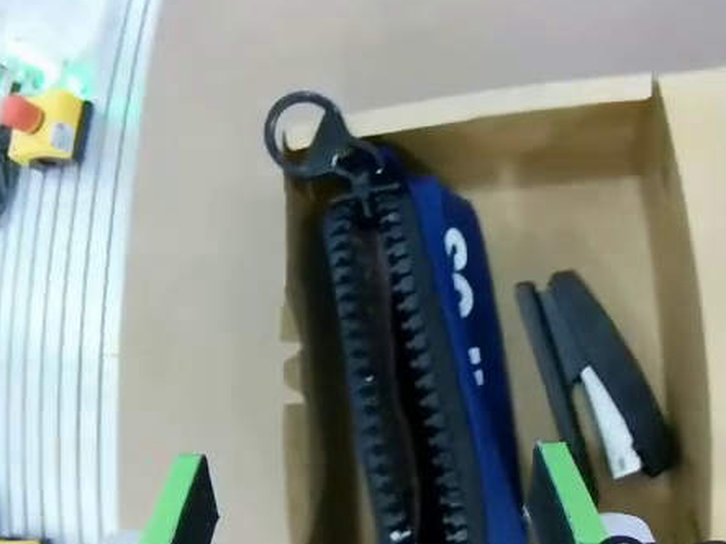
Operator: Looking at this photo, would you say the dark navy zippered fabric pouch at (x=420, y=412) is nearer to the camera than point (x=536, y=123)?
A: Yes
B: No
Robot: A
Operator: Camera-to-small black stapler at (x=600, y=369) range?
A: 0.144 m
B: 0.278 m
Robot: B
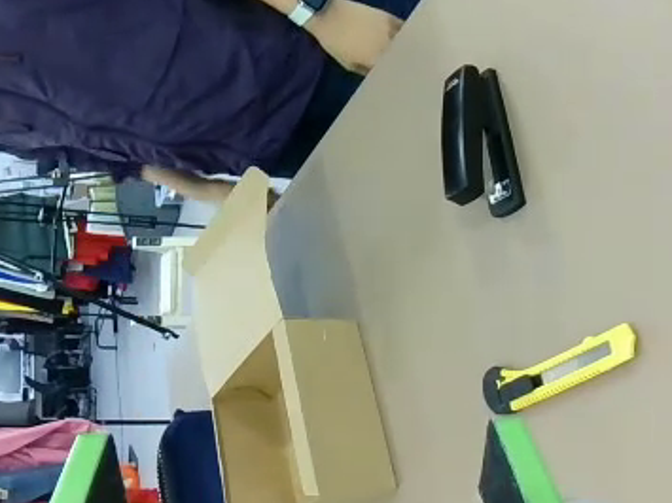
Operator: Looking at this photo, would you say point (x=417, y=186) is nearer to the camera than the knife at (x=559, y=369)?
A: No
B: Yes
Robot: A
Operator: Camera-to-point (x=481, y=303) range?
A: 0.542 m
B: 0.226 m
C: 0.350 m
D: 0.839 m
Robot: A
